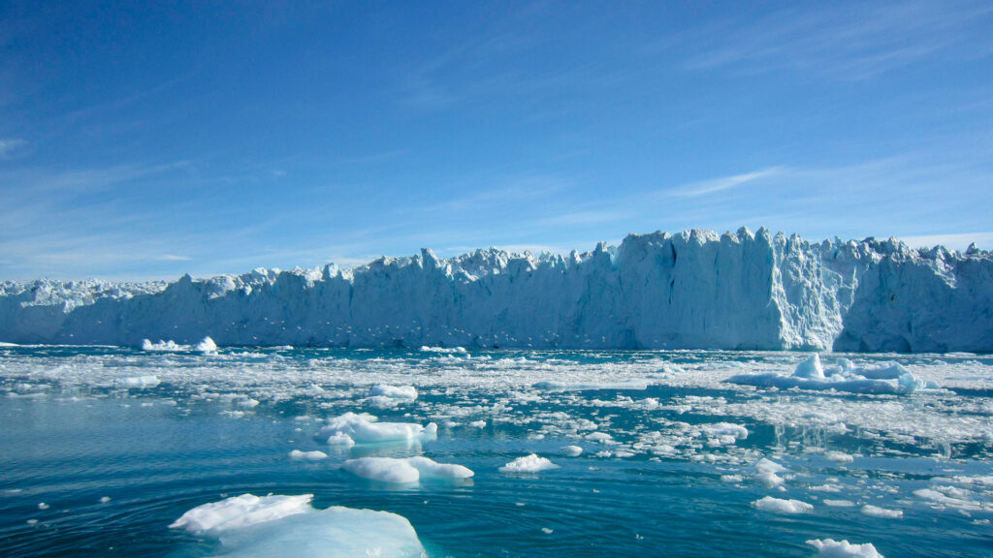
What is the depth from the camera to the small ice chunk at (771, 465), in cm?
536.3
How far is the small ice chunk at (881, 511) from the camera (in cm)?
423.4
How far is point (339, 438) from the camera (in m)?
6.56
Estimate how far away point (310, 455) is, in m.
5.91
